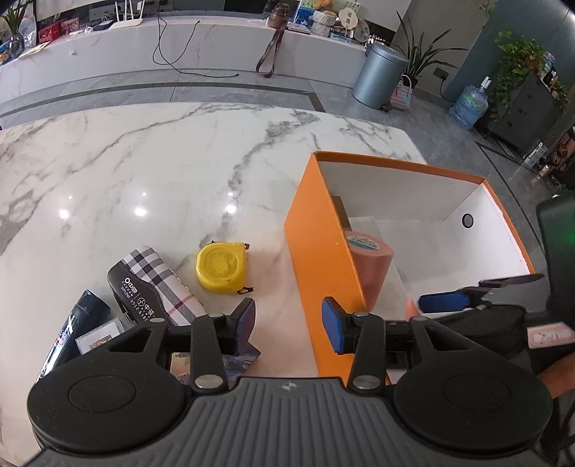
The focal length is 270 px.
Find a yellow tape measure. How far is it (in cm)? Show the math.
Position in the image: (221, 268)
Edge pixels: (219, 294), (222, 241)
Span in pixels = √((222 - 219)² + (294 - 241)²) = 53 px
Actual span ≈ 5.4 cm
Distance from the camera = focal length × actual span / span in pixels = 270 × 5.4 / 53 = 27.5 cm
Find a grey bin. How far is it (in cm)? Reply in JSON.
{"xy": [378, 75], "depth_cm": 131.8}
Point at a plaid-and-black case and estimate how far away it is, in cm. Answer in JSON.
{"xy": [155, 283], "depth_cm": 23.0}
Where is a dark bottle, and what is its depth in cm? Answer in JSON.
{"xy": [77, 327], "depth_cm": 17.5}
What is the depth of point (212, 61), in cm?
128.2
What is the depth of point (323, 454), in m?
0.04
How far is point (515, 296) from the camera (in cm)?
13.1
